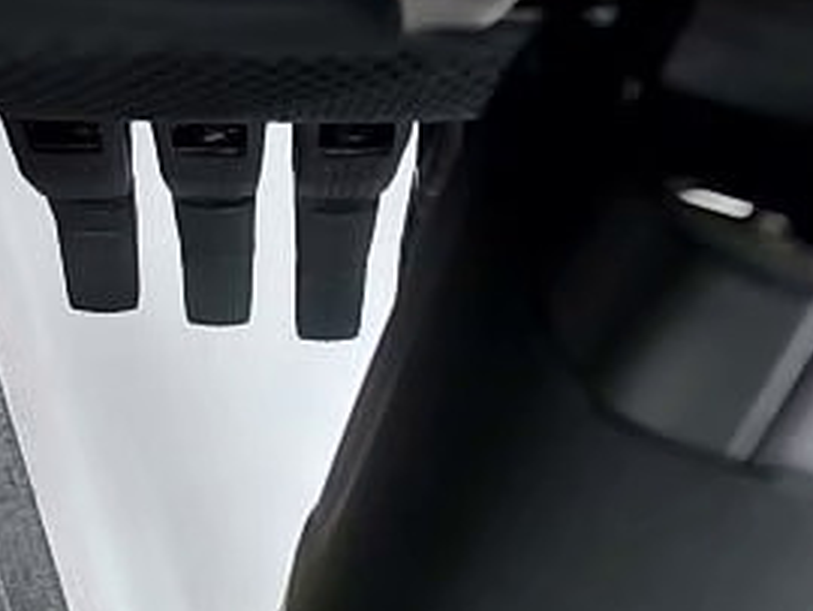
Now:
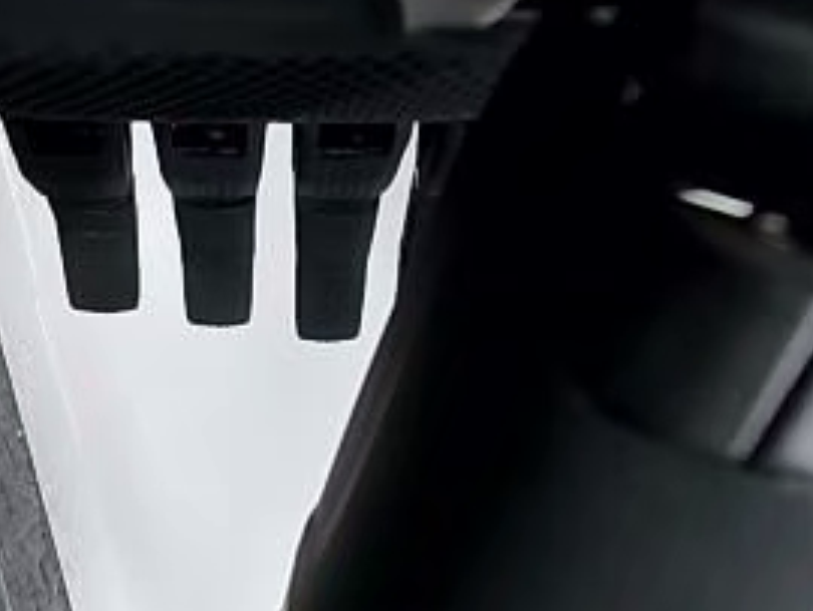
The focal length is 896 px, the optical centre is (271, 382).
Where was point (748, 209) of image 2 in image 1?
on the gripper
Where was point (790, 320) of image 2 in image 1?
on the gripper
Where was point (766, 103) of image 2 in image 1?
on the gripper
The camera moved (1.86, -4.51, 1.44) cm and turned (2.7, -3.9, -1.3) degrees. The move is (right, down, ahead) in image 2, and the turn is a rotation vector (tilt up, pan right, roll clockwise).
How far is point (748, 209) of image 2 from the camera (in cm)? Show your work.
Same point in image 1: it moves with the camera, so can't triangulate
Depth ≈ 4.4 cm
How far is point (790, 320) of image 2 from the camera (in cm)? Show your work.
Same point in image 1: it moves with the camera, so can't triangulate
Depth ≈ 3.9 cm
